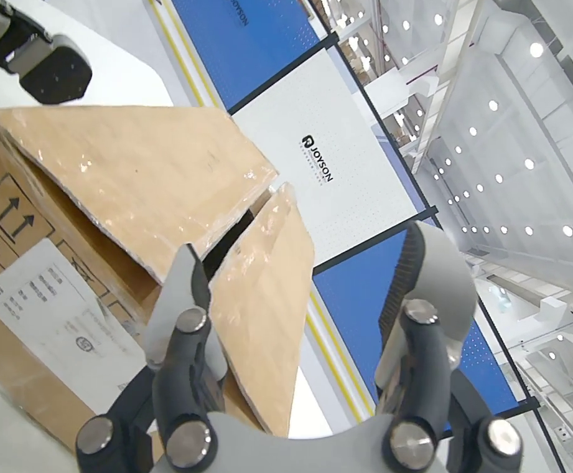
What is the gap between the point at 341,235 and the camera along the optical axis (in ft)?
7.607

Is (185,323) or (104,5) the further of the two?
(104,5)

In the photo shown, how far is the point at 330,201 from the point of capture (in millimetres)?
2340

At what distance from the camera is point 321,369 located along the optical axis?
6.800 feet

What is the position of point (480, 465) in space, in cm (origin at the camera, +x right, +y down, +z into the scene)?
(4.2, 5.0, 6.1)

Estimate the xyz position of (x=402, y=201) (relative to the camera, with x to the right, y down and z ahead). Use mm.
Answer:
(845, -219, 2157)

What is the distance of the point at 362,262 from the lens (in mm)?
2263

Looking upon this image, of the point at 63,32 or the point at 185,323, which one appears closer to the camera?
the point at 185,323

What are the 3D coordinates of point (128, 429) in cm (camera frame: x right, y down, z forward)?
(-3.9, 4.9, 7.9)

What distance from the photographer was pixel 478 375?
6.359ft

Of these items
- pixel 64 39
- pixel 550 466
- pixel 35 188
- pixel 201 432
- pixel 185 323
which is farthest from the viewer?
pixel 550 466

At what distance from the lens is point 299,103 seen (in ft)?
7.738

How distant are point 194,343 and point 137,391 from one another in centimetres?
2.0

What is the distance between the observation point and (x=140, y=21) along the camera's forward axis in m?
2.165

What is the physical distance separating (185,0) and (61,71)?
300.4 cm

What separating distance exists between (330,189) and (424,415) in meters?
2.322

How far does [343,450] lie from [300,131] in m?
2.473

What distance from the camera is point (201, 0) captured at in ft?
8.138

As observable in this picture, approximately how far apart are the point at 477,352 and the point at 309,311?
1.200 meters

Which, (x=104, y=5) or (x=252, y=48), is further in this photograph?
(x=252, y=48)

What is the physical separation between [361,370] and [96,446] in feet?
8.194

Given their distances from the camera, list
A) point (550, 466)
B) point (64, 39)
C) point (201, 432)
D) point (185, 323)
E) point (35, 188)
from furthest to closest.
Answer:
point (550, 466), point (64, 39), point (35, 188), point (185, 323), point (201, 432)

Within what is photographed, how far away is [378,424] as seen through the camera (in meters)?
0.060
